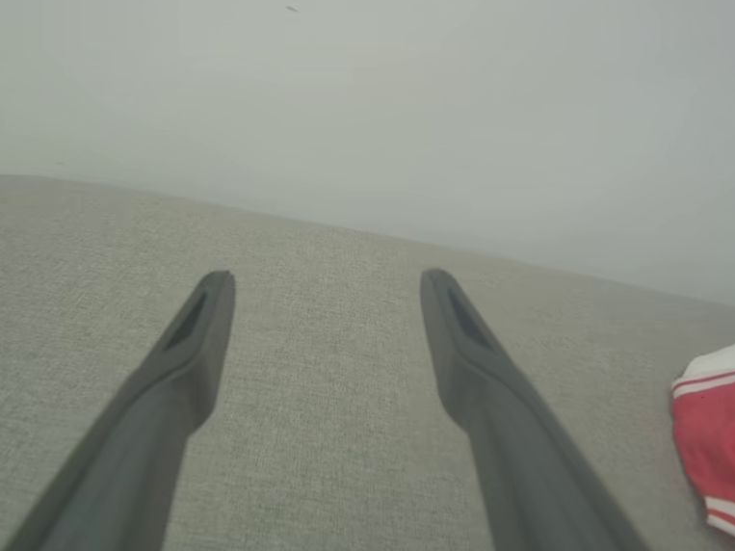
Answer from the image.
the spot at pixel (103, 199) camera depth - 0.396 metres
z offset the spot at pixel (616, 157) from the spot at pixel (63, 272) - 0.274 metres
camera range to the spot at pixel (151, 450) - 0.065 metres
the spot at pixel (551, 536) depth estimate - 0.057 metres
